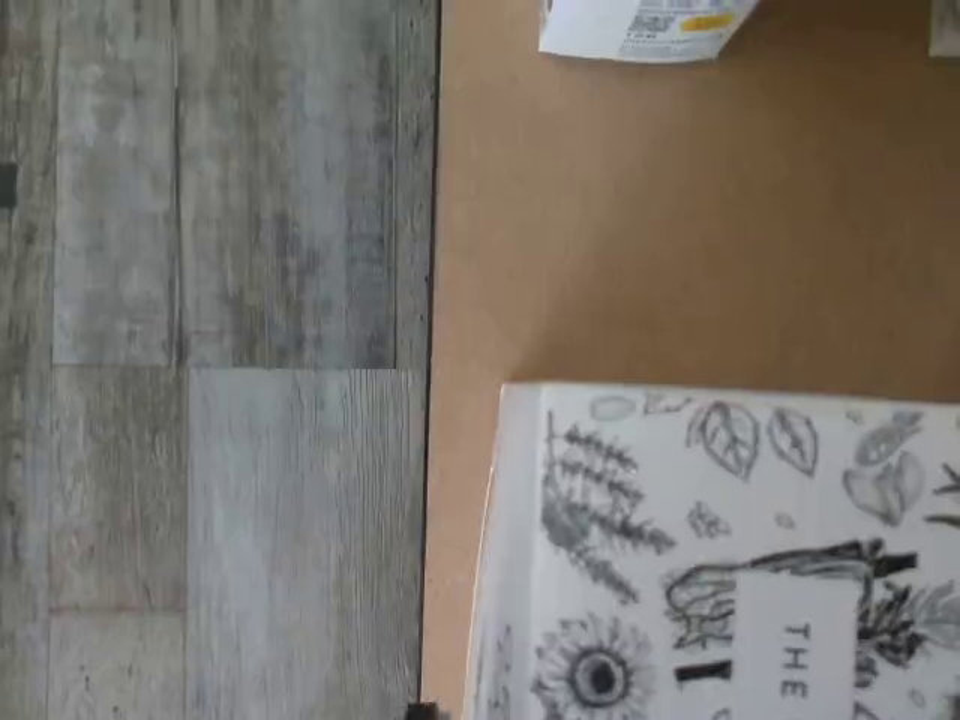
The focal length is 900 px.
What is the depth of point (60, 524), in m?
0.361
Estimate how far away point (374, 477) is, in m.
0.367
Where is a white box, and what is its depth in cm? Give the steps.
Pixel: (635, 30)
Edges: (542, 31), (735, 31)
Apparent span = 735 - 542 = 193 px
Physical span ~ 5.8 cm
Depth = focal length * physical span / apparent span = 900 * 5.8 / 193 = 27.0 cm
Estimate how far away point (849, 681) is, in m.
0.108
